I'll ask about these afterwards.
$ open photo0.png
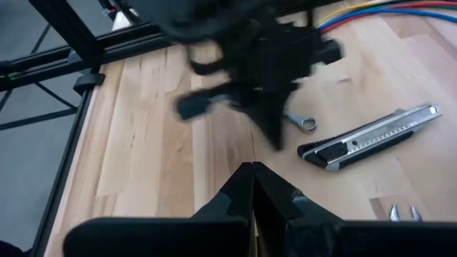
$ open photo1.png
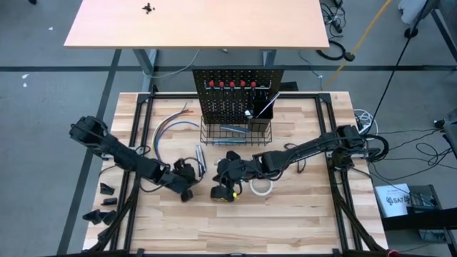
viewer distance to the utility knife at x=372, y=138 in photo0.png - 0.237 metres
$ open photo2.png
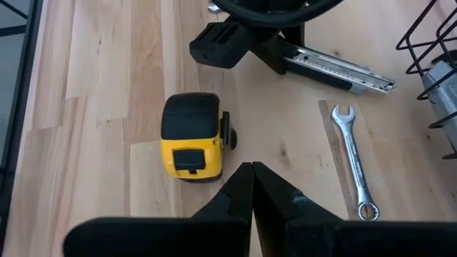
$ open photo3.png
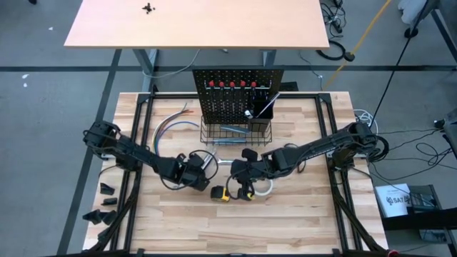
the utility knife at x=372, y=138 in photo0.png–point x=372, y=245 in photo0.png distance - 0.239 metres
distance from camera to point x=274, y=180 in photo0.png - 0.082 metres
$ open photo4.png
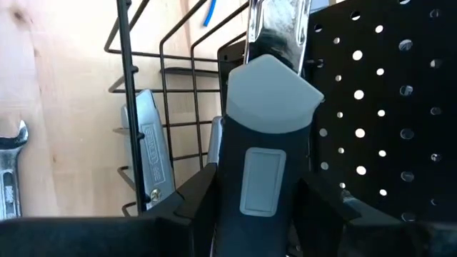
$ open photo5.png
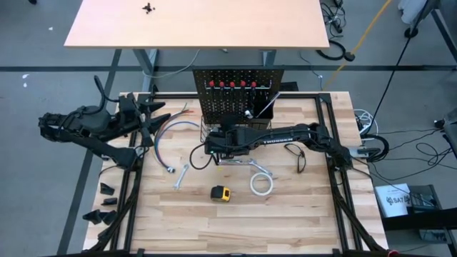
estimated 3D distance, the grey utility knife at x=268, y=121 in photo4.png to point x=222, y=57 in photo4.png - 0.187 metres
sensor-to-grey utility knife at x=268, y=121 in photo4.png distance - 0.074 metres
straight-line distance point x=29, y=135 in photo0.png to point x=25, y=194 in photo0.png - 0.510 metres
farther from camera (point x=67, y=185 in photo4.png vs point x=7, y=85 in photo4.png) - point x=67, y=185 in photo4.png
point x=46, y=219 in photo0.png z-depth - 0.287 metres
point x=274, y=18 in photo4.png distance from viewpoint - 0.085 metres
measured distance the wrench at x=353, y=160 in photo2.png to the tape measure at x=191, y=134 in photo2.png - 0.169 metres
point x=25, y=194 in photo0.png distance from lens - 1.422 metres
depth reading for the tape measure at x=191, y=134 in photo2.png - 0.181 metres
